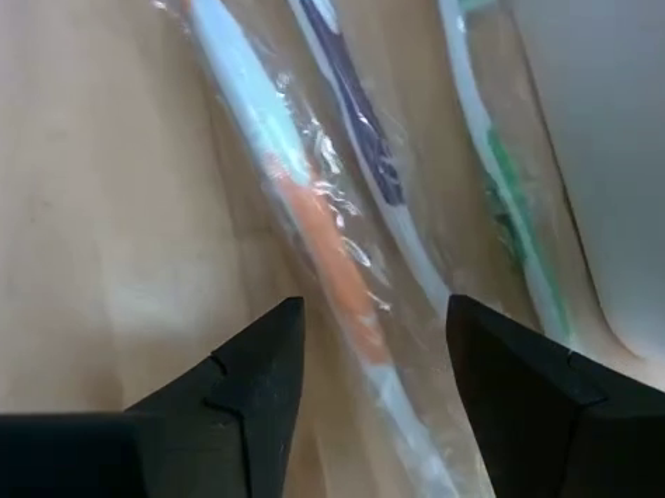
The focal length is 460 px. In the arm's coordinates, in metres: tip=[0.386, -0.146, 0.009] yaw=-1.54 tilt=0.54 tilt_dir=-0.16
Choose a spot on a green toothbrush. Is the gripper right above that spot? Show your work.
Green toothbrush: pixel (505, 204)
Spot straight below the gripper: (375, 319)
Error right in the image ≈ 0.037 m
Error up in the image ≈ 0.032 m
Image right, in the arm's axes = (cos(yaw), sin(yaw)) = (cos(-1.54), sin(-1.54)) = (0.031, -1.000)
Image up, in the arm's axes = (-sin(yaw), cos(yaw)) = (1.000, 0.031)
Move = error right · image right + error up · image up = 0.037 · (0.031, -1.000) + 0.032 · (1.000, 0.031) = (0.033, -0.036) m
Goal = tip + move = (0.386, -0.146) + (0.033, -0.036) = (0.419, -0.182) m
Distance to move = √(0.033² + (-0.036)²) = 0.049 m
Lined up (within 0.02 m)? 0.049 ≥ 0.02, so no
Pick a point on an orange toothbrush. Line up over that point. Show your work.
Orange toothbrush: pixel (316, 260)
Spot straight below the gripper: (375, 319)
Error right in the image ≈ -0.016 m
Error up in the image ≈ 0.015 m
Image right, in the arm's axes = (cos(yaw), sin(yaw)) = (cos(-1.54), sin(-1.54)) = (0.031, -1.000)
Image up, in the arm's axes = (-sin(yaw), cos(yaw)) = (1.000, 0.031)
Move = error right · image right + error up · image up = -0.016 · (0.031, -1.000) + 0.015 · (1.000, 0.031) = (0.015, 0.016) m
Goal = tip + move = (0.386, -0.146) + (0.015, 0.016) = (0.401, -0.130) m
Distance to move = √(0.015² + 0.016²) = 0.022 m
Lined up before the move (within 0.02 m)? 0.022 ≥ 0.02, so no
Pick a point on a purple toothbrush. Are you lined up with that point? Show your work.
Purple toothbrush: pixel (352, 97)
Spot straight below the gripper: (375, 319)
Error right in the image ≈ -0.006 m
Error up in the image ≈ 0.061 m
Image right, in the arm's axes = (cos(yaw), sin(yaw)) = (cos(-1.54), sin(-1.54)) = (0.031, -1.000)
Image up, in the arm's axes = (-sin(yaw), cos(yaw)) = (1.000, 0.031)
Move = error right · image right + error up · image up = -0.006 · (0.031, -1.000) + 0.061 · (1.000, 0.031) = (0.061, 0.008) m
Goal = tip + move = (0.386, -0.146) + (0.061, 0.008) = (0.447, -0.138) m
Distance to move = √(0.061² + 0.008²) = 0.062 m
Lined up (within 0.02 m)? 0.062 ≥ 0.02, so no
